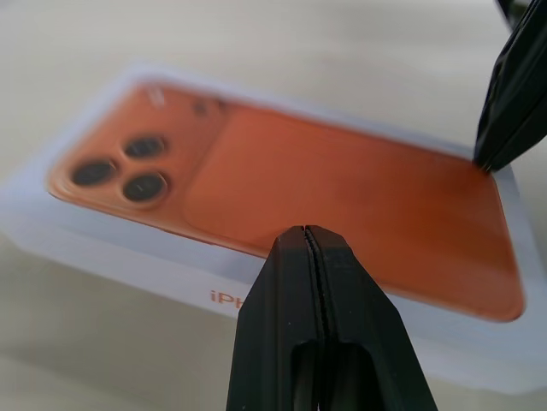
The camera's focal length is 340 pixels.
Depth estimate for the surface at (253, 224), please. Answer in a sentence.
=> In this image, the depth of the surface at (253, 224) is roughly 107 millimeters.
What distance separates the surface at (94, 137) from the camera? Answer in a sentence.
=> The camera sees the surface at (94, 137) at a depth of 124 millimeters.
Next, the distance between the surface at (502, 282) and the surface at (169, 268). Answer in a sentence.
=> Taking depth into account, the surface at (502, 282) and the surface at (169, 268) are 101 millimeters apart.
